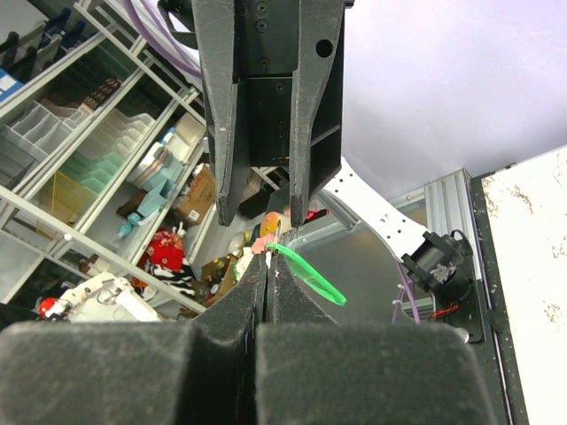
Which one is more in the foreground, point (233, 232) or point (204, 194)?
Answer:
Point (204, 194)
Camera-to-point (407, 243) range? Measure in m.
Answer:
0.54 m
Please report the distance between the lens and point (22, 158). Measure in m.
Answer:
1.83 m
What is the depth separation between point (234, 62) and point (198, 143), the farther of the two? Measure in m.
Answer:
2.47 m
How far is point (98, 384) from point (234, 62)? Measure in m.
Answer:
0.15 m
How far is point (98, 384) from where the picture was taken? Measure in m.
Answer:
0.03 m
